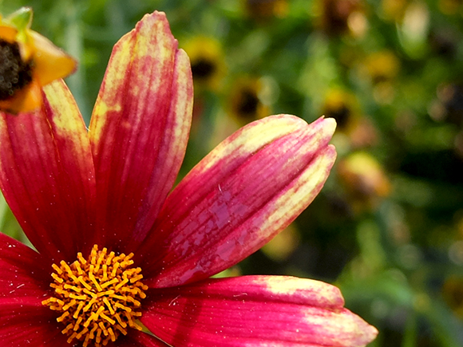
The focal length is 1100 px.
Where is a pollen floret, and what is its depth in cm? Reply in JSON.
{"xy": [97, 296], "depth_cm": 10.3}
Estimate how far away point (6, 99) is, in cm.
8.5
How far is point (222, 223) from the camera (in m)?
0.097
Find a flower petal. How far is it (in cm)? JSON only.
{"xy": [140, 132], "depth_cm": 9.6}
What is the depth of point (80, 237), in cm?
10.4
